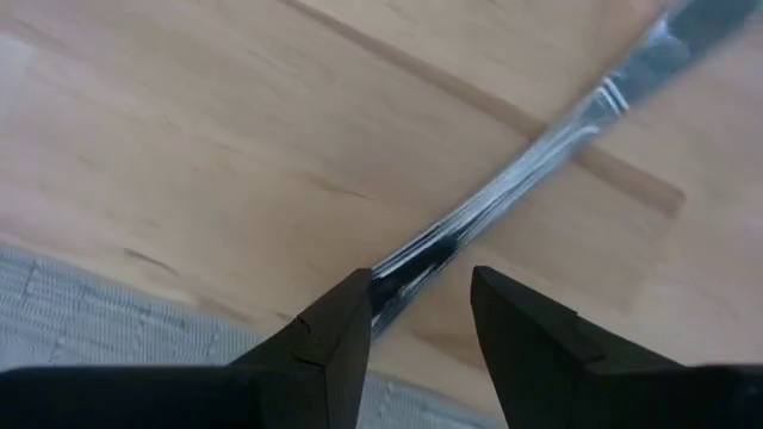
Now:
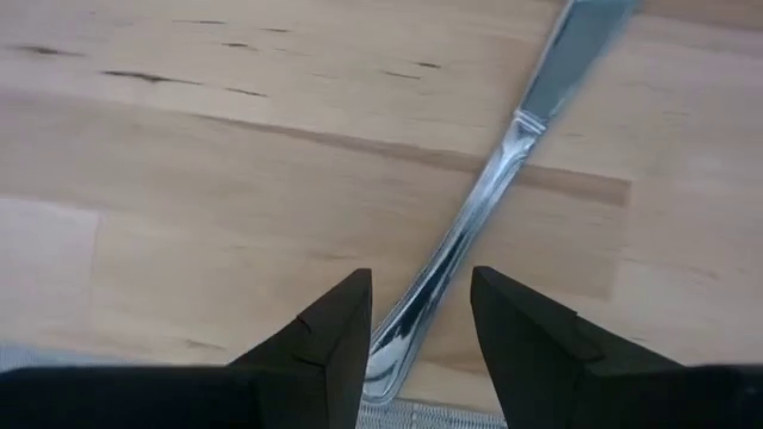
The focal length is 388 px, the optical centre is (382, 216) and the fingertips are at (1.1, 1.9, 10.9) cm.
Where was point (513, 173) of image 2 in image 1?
[572, 150]
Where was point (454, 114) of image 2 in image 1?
[528, 63]
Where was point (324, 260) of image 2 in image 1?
[323, 189]
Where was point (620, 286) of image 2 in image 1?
[642, 302]
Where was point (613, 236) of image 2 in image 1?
[650, 246]
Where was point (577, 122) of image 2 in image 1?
[659, 113]
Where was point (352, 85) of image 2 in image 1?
out of view
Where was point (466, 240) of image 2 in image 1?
[496, 210]
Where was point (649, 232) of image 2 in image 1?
[687, 253]
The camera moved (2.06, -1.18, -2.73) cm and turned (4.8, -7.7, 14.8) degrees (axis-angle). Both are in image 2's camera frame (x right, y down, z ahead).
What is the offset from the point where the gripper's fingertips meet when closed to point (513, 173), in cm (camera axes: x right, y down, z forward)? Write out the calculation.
Same point in image 1: (572, 150)
Lens distortion: small
With the camera's turn undone = (572, 150) rotated by (-4.8, 7.7, -14.8) degrees = (616, 123)
Disparity in x = 616 - 513 = 103 px
Pixels from centre = 616 - 382 = 234 px
Depth = (focal length * move right - pixels from centre * move ahead) / disparity = (388 * 2.06 - 234 * (-2.73)) / 103 = (799.28 - (-638.82)) / 103 = 1438.1 / 103 = 14.0 cm
Right of the camera = (x - centre x) * depth / focal length = (513 - 382) * 14.0 / 388 = 4.7 cm
Down from the camera = (y - centre y) * depth / focal length = (173 - 216) * 14.0 / 388 = -1.6 cm
From the fingertips = (right, down, depth) - fingertips = (4.7, -1.6, 14.0) - (1.1, 1.9, 10.9) = (3.6, -3.5, 3.1) cm
If I closed now, would that point be between the fingertips? no
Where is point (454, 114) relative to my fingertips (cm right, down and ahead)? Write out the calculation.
Same point in image 1: (528, 63)
Lens distortion: small
With the camera's turn undone = (528, 63) rotated by (-4.8, 7.7, -14.8) degrees = (542, 53)
Disparity in x = 542 - 454 = 88 px
Pixels from centre = 542 - 382 = 160 px
Depth = (focal length * move right - pixels from centre * move ahead) / disparity = (388 * 2.06 - 160 * (-2.73)) / 88 = (799.28 - (-436.8)) / 88 = 1236.08 / 88 = 14.0 cm
Right of the camera = (x - centre x) * depth / focal length = (454 - 382) * 14.0 / 388 = 2.6 cm
Down from the camera = (y - centre y) * depth / focal length = (114 - 216) * 14.0 / 388 = -3.7 cm
From the fingertips = (right, down, depth) - fingertips = (2.6, -3.7, 14.0) - (1.1, 1.9, 10.9) = (1.5, -5.6, 3.1) cm
If I closed now, would that point be between the fingertips? no
